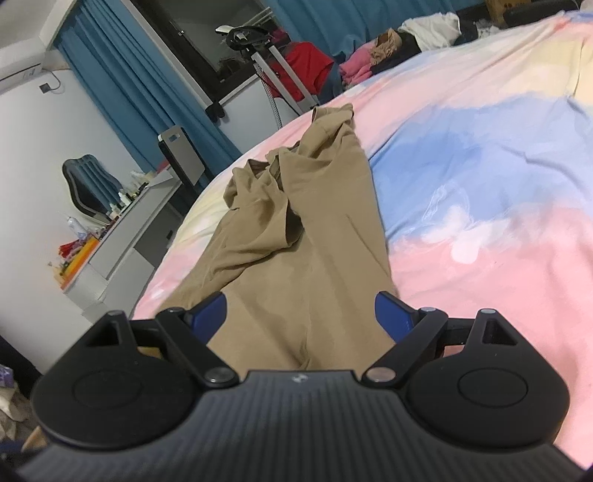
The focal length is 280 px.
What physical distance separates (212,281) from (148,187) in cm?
143.1

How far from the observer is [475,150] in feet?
0.830

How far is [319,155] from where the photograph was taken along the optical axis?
422mm

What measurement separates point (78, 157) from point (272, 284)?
196.2cm

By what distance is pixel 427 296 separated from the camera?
0.605ft

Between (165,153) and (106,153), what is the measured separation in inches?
33.17

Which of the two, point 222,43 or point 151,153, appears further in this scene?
point 151,153

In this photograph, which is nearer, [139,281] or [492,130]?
[492,130]

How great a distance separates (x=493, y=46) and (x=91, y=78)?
2.480 meters

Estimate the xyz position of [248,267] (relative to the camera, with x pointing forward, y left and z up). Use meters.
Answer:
(0.355, 0.070, -0.046)

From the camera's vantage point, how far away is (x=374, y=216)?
269 millimetres

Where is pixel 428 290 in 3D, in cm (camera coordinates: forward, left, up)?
(18.7, -9.5, -4.4)

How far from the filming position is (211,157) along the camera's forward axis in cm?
185.9

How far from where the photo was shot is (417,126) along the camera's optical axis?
13.96 inches

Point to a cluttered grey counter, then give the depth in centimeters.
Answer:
(122, 237), 121.4 centimeters

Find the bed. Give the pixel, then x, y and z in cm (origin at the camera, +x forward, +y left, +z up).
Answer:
[482,167], at (23.1, -18.5, 6.6)

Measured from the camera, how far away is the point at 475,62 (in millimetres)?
373

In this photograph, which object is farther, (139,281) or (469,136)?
(139,281)

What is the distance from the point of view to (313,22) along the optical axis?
1268 mm
